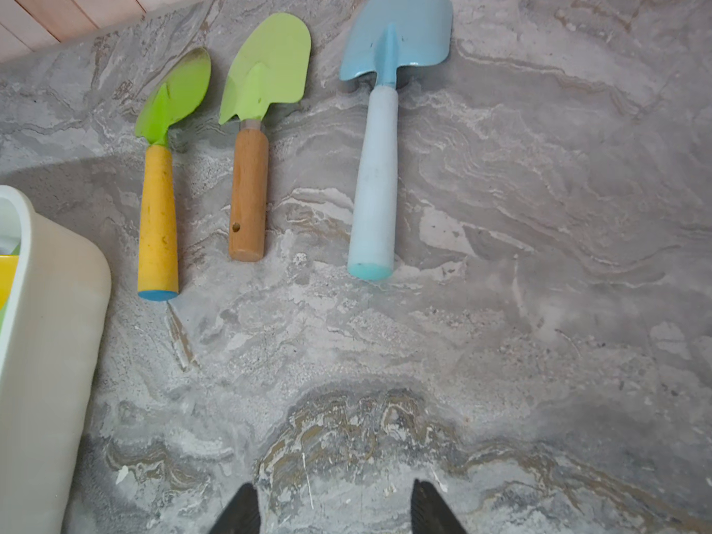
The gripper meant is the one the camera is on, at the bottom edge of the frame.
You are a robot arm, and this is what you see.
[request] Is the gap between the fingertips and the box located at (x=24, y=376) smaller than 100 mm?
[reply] no
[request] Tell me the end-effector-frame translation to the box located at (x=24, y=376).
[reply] left by 182 mm, then down by 35 mm, then forward by 97 mm
